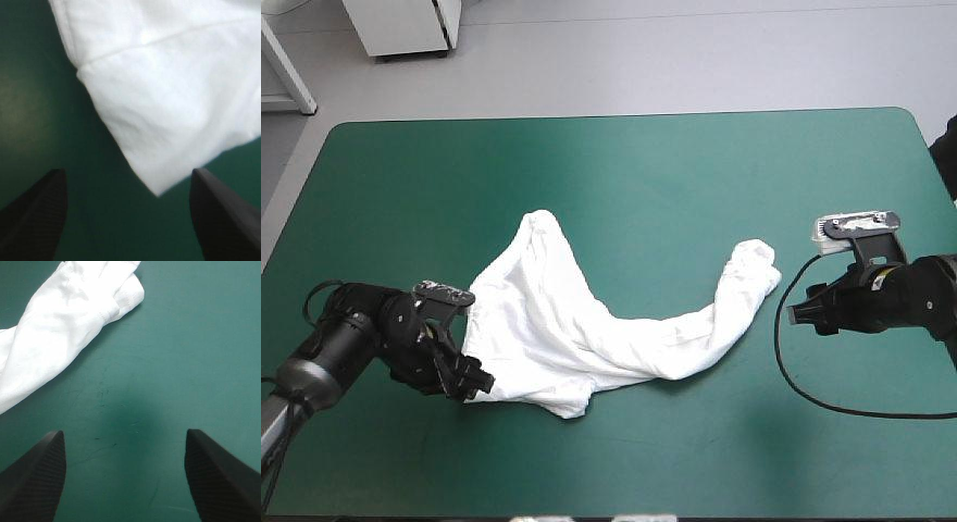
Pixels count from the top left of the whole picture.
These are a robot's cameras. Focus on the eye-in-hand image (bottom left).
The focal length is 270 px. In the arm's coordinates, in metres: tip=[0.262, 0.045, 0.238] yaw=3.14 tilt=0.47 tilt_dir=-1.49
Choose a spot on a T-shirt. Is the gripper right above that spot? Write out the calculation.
T-shirt: at (44, 337)
Going straight down, the gripper lands at: (125, 425)
Error right in the image ≈ -0.088 m
Error up in the image ≈ 0.092 m
Image right, in the arm's axes = (cos(yaw), sin(yaw)) = (cos(3.14), sin(3.14)) = (-1.000, 0.002)
Image up, in the arm's axes = (-sin(yaw), cos(yaw)) = (-0.002, -1.000)
Move = error right * image right + error up * image up = -0.088 * (-1.000, 0.002) + 0.092 * (-0.002, -1.000) = (0.088, -0.092) m
Target = tip + move = (0.262, 0.045) + (0.088, -0.092) = (0.350, -0.047) m
Length of the move = sqrt(0.088^2 + (-0.092)^2) = 0.127 m
Lined up (within 0.02 m)? 0.127 >= 0.02, so no
